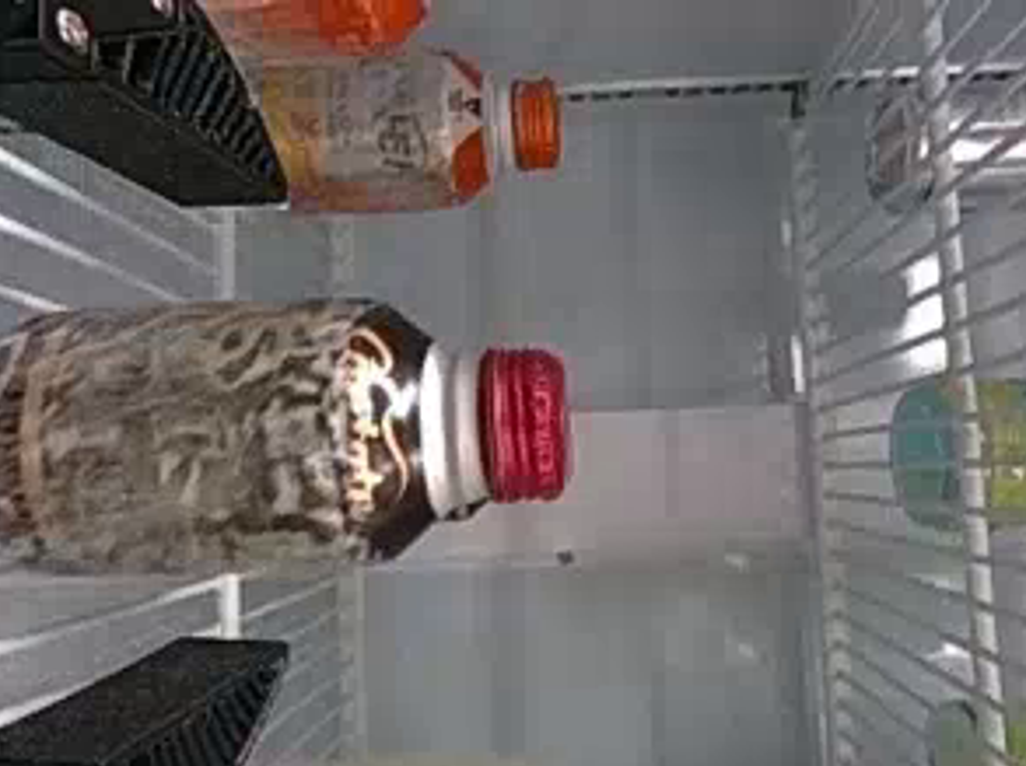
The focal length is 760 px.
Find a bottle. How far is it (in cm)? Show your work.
Location: (197, 435)
Edge pixels: (259, 307), (266, 569)
Apparent size = sqrt((266 - 259)**2 + (569 - 307)**2) = 262 px
Actual size ~ 6.0 cm
Distance from the camera = focal length * actual size / apparent size = 760 * 6.0 / 262 = 17.4 cm
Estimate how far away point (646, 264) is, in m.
0.472
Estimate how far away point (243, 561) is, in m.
0.171
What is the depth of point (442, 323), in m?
0.476
